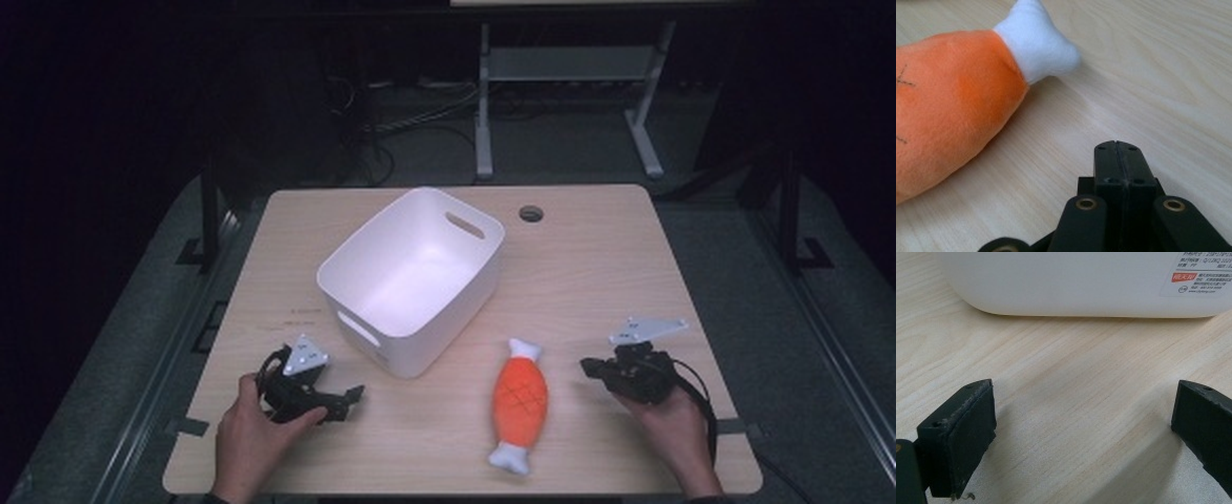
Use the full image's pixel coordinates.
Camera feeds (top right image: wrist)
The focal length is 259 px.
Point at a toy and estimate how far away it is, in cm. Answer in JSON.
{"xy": [927, 112], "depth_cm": 11.2}
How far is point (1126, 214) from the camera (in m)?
0.076
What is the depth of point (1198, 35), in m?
0.181
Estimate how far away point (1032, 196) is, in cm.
13.7
